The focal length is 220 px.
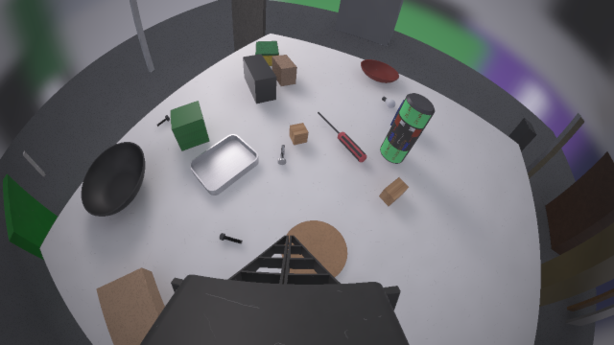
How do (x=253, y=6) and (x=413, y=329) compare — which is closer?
(x=413, y=329)

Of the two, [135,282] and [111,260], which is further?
[111,260]

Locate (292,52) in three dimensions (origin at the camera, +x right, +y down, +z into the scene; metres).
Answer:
(-0.047, -0.380, 0.621)

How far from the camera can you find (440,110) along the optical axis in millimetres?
539

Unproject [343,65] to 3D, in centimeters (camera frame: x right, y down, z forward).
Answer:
(11.1, -32.2, 60.1)

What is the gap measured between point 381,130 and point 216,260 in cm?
39.6

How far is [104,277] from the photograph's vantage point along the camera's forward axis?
0.690ft

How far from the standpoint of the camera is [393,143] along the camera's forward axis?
36.1 cm

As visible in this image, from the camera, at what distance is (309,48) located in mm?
651

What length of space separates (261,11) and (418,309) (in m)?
1.989

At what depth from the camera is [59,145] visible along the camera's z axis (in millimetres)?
1202

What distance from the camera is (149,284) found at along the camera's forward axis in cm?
20.9

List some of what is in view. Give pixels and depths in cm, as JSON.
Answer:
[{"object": "coaster", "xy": [320, 245], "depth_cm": 29.2}, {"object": "box", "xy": [130, 306], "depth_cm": 18.0}, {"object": "bolt", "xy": [230, 239], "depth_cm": 28.0}, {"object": "cube", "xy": [298, 133], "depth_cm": 37.8}, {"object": "block", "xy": [393, 192], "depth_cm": 33.1}, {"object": "tray", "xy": [224, 164], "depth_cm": 35.3}]

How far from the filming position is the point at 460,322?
0.758 feet

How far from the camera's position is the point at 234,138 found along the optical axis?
1.258 feet

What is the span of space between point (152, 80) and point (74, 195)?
220.7 cm

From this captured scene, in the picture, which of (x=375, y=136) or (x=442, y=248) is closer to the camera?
(x=442, y=248)

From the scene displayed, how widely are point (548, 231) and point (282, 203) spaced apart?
2.797m
